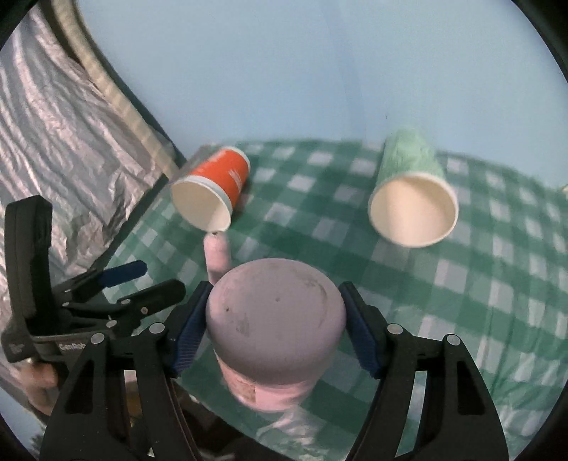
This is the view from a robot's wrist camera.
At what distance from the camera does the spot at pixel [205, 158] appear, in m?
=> 0.434 meters.
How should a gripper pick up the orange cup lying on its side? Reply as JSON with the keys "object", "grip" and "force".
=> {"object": "orange cup", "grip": "close the jaws around the outer sides", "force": "gentle, to avoid crushing it"}
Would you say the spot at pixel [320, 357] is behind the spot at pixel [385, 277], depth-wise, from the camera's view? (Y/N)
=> N.
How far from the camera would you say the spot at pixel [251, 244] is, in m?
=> 0.257 meters.
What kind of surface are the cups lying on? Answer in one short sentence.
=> They are lying on a green and white checked cloth.
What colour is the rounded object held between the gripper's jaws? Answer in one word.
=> Pink
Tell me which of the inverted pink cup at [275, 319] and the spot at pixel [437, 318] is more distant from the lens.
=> The spot at pixel [437, 318].
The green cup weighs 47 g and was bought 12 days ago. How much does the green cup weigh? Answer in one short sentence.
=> The green cup weighs 47 g.
